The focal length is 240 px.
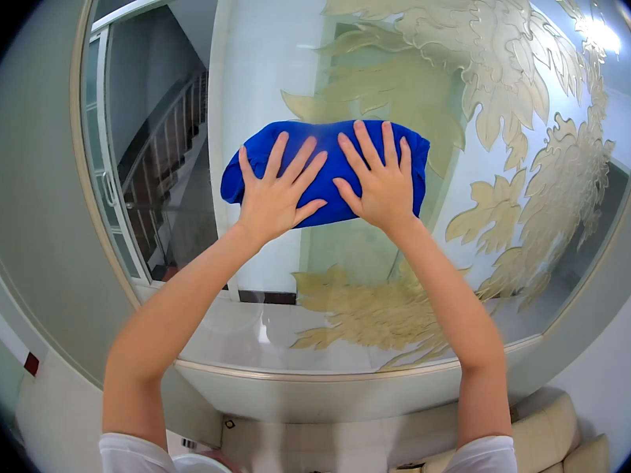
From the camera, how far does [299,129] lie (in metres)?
0.287

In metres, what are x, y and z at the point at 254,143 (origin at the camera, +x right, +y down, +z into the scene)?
(-0.080, -0.120, 0.293)

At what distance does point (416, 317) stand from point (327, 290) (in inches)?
35.23

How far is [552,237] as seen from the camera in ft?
1.354

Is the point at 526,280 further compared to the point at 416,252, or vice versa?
the point at 526,280

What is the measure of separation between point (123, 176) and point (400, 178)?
224.0 cm

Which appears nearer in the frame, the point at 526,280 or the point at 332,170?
the point at 332,170

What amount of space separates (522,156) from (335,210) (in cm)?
36.6

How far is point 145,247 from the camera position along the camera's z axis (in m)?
1.993

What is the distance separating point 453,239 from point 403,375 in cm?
61.9

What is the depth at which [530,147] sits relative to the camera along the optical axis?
0.294 m

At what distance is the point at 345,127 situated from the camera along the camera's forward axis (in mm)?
284

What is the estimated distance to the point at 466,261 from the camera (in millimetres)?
440

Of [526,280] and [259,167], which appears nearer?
[259,167]

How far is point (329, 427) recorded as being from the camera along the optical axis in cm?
113.2

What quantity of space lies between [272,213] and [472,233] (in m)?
0.373

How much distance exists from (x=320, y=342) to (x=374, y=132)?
1.704 feet

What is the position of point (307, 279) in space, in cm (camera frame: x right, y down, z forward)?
(-5.1, 25.7, 144.7)

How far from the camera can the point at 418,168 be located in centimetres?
31.0

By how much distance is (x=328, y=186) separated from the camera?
33.0 cm

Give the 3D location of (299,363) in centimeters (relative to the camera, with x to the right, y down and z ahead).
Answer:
(-11.7, 88.0, 153.2)
